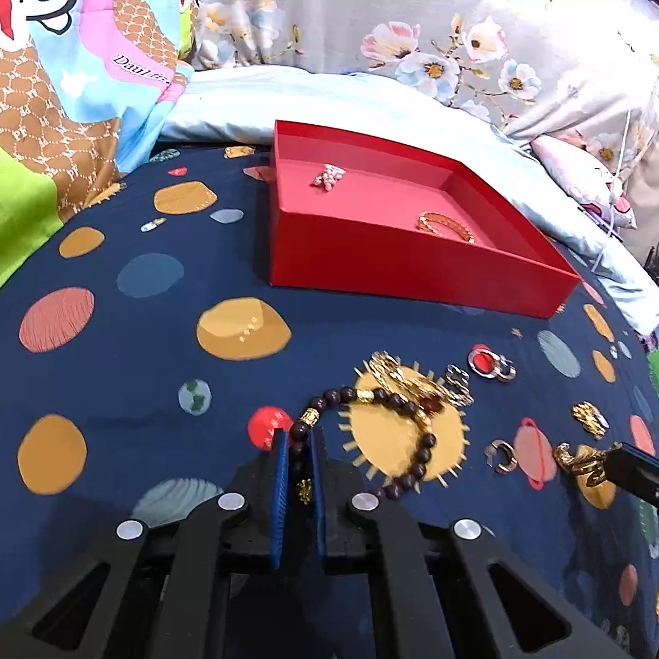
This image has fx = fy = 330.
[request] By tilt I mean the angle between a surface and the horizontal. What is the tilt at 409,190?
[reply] Approx. 3°.
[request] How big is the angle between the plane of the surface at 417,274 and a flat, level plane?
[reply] Approx. 87°.
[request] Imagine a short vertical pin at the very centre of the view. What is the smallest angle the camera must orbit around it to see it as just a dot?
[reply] Approx. 45°.
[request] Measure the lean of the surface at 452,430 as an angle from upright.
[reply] Approx. 90°.
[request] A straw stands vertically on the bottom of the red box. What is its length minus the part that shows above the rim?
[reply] Approx. 4.8 centimetres.
